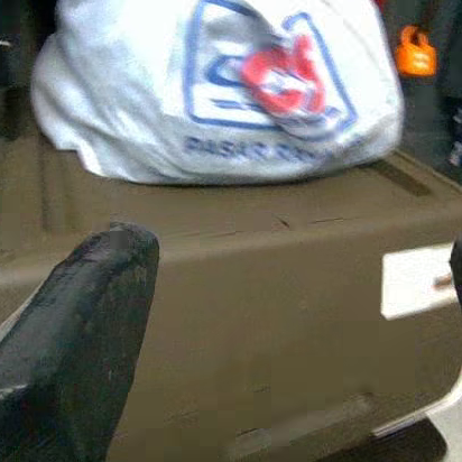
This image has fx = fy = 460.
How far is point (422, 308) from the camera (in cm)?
39.8
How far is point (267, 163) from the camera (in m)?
0.397
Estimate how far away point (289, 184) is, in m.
0.429
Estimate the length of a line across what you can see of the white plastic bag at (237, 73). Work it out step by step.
Actual size ≈ 34.8 cm
Edge pixels: (33, 73), (396, 73)
Size in pixels = 396 - 33 = 363 px
